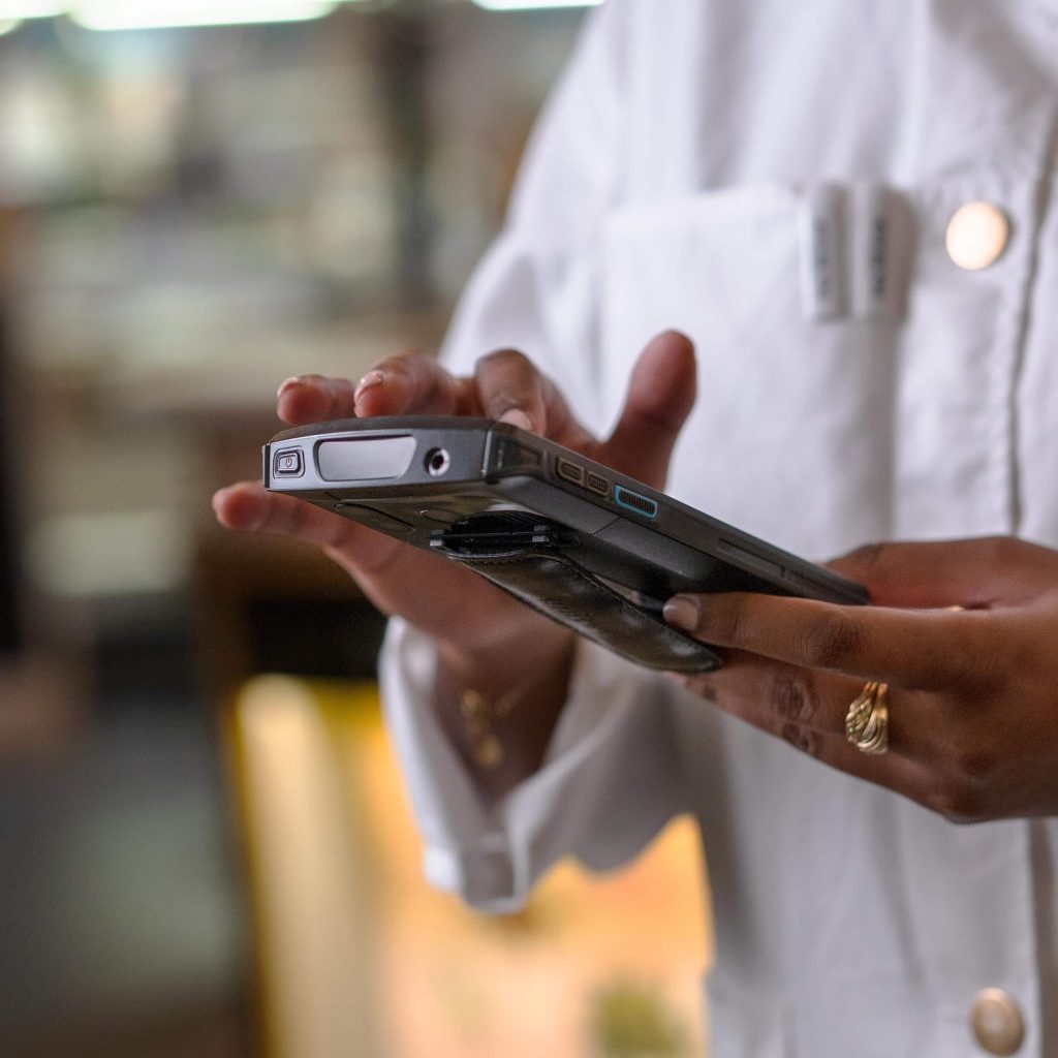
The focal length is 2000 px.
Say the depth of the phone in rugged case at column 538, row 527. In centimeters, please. About 49.2 cm.
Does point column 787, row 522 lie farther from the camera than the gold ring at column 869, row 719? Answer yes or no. Yes
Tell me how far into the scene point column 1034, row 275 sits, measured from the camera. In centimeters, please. Point column 1034, row 275 sits about 63.3 cm away.
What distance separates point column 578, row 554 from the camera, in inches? Around 19.9 in.
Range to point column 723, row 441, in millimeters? Point column 723, row 441 sits about 687 mm away.
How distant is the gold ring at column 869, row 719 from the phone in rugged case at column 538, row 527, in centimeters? Straight line: 11.9 cm.
